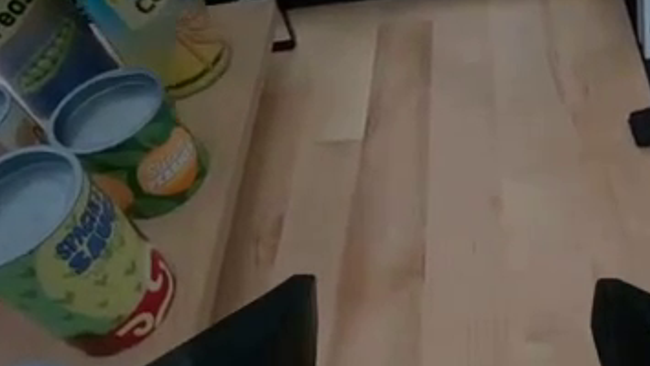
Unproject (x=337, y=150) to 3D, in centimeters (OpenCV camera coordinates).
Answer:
(1.0, -2.2, 42.2)

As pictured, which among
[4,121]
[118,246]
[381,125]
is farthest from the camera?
[381,125]

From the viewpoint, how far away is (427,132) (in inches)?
16.20

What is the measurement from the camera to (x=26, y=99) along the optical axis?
42.2 cm

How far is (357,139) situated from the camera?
0.424 m

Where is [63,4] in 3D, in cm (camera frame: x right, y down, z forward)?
(-16.2, -11.2, 40.6)

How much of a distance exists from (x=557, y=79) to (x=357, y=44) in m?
0.166

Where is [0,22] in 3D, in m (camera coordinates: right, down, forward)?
(-0.189, -0.094, 0.386)

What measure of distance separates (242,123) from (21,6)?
14.4 cm

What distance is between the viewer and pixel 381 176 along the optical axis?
396mm

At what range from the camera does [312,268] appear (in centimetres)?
36.3

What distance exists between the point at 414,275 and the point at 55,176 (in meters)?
0.188

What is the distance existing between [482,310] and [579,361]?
5.7cm

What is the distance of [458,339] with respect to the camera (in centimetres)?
30.8

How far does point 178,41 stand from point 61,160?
5.31 inches

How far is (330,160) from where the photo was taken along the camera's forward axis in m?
0.418

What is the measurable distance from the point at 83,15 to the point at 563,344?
0.370m

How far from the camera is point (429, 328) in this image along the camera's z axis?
12.48 inches

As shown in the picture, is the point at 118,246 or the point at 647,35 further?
the point at 647,35

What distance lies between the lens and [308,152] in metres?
0.428

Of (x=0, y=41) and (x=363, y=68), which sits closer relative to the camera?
(x=0, y=41)

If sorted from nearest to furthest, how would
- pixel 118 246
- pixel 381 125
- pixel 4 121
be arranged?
pixel 118 246 → pixel 4 121 → pixel 381 125

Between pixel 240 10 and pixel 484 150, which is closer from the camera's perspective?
pixel 484 150
